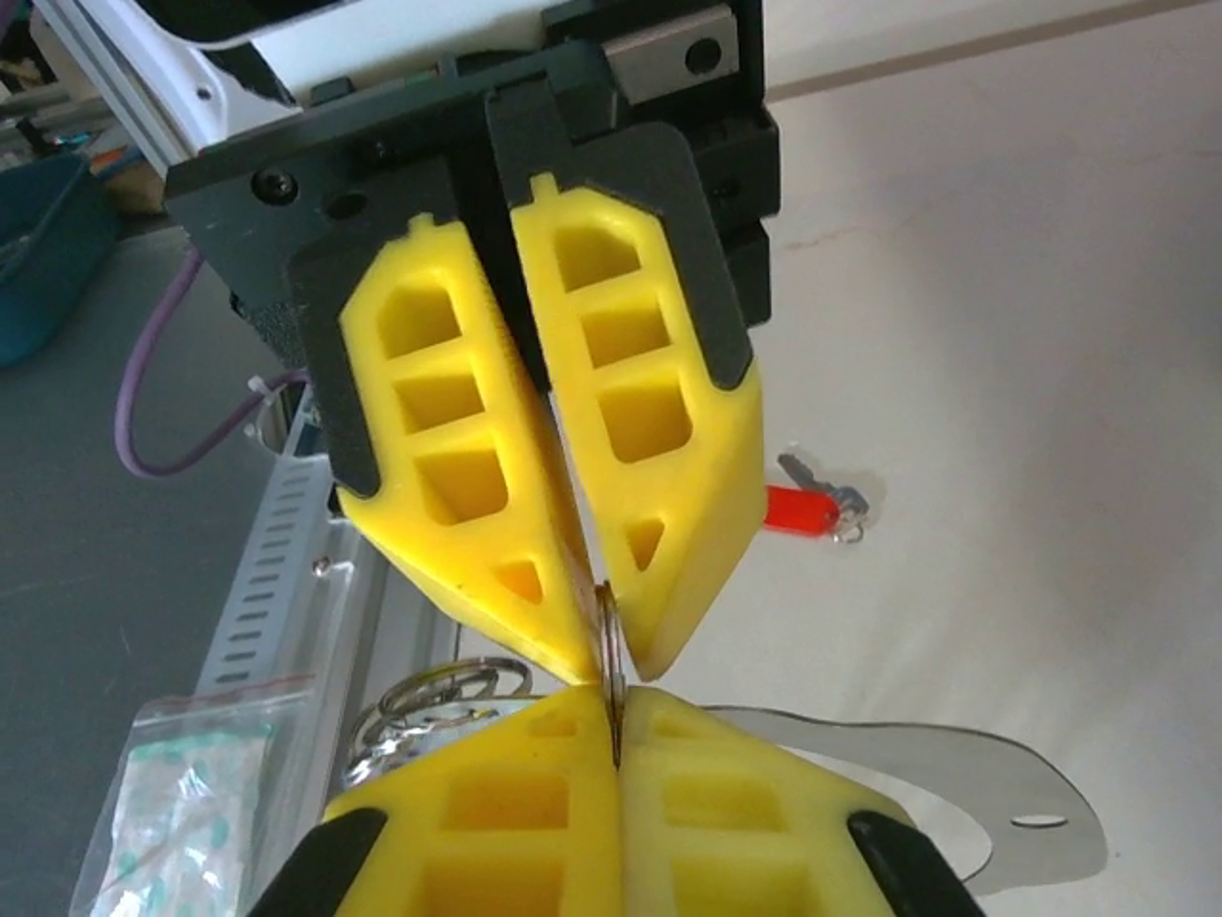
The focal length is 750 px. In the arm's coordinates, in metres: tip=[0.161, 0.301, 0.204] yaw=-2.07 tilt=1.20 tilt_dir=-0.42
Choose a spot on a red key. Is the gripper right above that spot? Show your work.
Red key: pixel (802, 509)
Spot straight below the gripper: (618, 726)
Offset right in the image ≈ 0.047 m
Offset up in the image ≈ 0.168 m
Image right, in the arm's axes = (cos(yaw), sin(yaw)) = (cos(-2.07), sin(-2.07)) = (-0.479, -0.878)
Image up, in the arm's axes = (-sin(yaw), cos(yaw)) = (0.878, -0.479)
Move = offset right × image right + offset up × image up = 0.047 × (-0.479, -0.878) + 0.168 × (0.878, -0.479) = (0.125, -0.122) m
Target = tip + move = (0.161, 0.301) + (0.125, -0.122) = (0.286, 0.179) m
Distance to move = √(0.125² + (-0.122)²) = 0.175 m
Lined up (within 0.02 m)? 0.175 ≥ 0.02, so no
